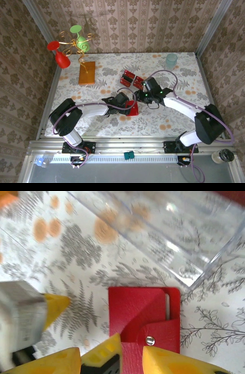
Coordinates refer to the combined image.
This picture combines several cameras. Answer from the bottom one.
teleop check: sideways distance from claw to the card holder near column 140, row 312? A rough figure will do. 0.03 metres right
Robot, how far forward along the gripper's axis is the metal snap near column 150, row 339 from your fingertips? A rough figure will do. about 0.06 metres
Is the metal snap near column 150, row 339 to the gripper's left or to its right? right
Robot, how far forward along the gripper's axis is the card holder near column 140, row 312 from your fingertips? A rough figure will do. about 0.08 metres
